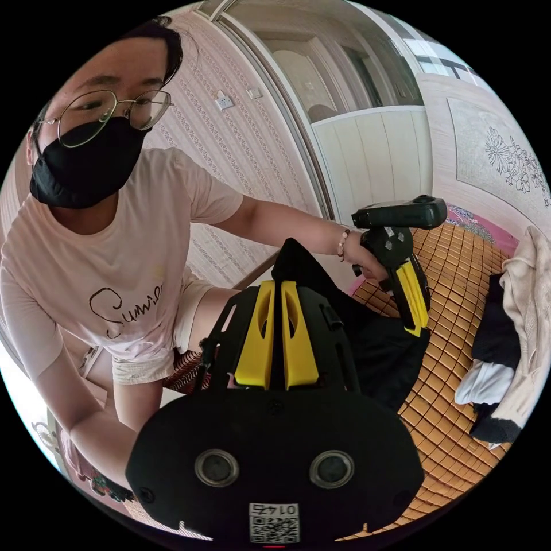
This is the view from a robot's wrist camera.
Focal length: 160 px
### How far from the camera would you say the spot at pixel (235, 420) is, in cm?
3.9 centimetres

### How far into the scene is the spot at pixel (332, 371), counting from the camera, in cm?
5.9 centimetres

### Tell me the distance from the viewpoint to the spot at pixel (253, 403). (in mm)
45 millimetres

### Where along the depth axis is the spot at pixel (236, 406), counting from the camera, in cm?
4.3 centimetres

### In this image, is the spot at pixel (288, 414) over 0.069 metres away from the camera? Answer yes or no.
no

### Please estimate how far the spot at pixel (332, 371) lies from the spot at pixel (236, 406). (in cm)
4.1 centimetres

